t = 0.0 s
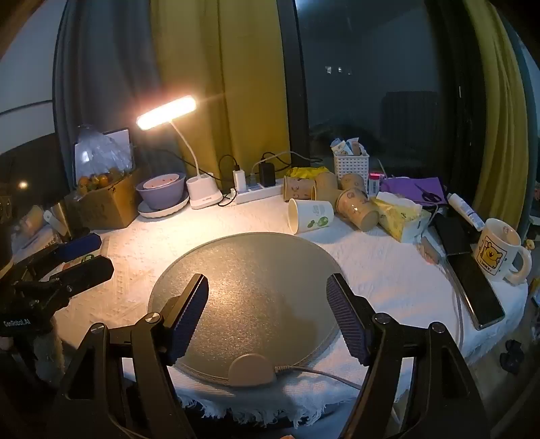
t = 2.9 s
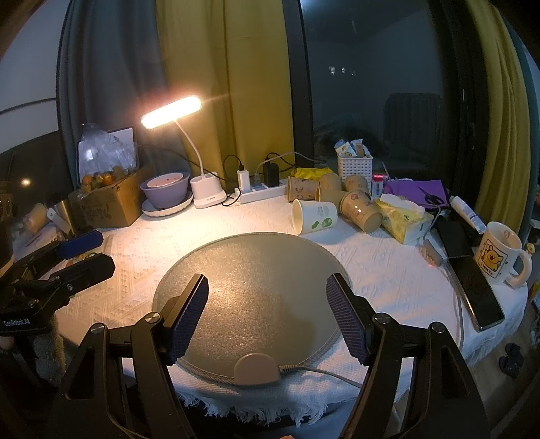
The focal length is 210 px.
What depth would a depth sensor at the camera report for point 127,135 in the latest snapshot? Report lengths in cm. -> approximately 57.0 cm
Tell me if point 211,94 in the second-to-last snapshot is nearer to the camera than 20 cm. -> nope
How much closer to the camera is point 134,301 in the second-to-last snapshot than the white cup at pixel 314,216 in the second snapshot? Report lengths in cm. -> 12.3 cm
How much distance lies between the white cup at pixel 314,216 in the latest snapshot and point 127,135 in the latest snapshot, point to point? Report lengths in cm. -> approximately 67.3 cm
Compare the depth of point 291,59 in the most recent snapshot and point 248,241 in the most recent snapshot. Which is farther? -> point 291,59 in the most recent snapshot
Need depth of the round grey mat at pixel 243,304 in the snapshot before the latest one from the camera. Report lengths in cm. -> approximately 27.9 cm
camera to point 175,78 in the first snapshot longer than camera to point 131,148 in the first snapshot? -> nope
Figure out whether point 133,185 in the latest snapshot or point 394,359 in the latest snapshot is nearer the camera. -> point 394,359 in the latest snapshot
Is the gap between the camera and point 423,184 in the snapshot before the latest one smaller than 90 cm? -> yep
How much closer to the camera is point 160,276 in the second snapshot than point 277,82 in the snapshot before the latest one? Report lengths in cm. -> 14.6 cm
